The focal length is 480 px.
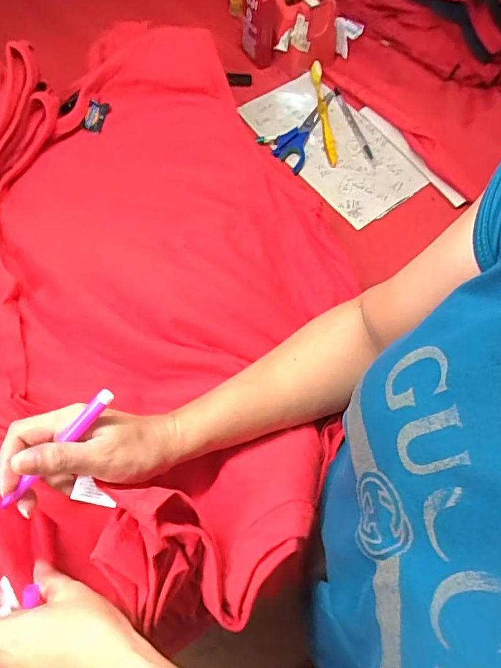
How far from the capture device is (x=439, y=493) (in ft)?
0.767

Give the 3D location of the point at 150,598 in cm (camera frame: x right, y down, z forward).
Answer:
(-7.1, 18.7, 33.1)

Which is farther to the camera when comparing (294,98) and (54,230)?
(294,98)

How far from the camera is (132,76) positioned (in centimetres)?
58.5

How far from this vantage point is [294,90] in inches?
28.62

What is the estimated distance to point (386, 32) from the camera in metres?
0.811

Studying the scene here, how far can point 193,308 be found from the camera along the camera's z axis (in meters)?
0.474

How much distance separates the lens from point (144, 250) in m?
0.516

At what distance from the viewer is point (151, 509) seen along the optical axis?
0.994ft

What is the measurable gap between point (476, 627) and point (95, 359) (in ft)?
1.272

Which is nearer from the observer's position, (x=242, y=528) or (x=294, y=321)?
(x=242, y=528)

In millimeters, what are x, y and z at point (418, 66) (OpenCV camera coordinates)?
(263, -418, 768)

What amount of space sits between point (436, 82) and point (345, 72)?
0.451 feet

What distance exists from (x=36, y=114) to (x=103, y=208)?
0.136 metres

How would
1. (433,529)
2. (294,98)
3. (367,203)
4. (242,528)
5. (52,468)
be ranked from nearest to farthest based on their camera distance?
(433,529) → (52,468) → (242,528) → (367,203) → (294,98)

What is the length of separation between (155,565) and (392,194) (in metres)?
0.530

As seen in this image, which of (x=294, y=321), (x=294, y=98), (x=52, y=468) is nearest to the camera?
(x=52, y=468)

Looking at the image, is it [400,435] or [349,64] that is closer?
[400,435]

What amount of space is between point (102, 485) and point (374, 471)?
18.6cm

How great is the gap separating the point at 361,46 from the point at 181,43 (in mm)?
348

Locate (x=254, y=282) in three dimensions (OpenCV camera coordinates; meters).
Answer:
(0.005, -0.054, 0.504)

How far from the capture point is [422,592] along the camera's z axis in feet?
0.748

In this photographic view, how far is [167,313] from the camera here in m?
0.476
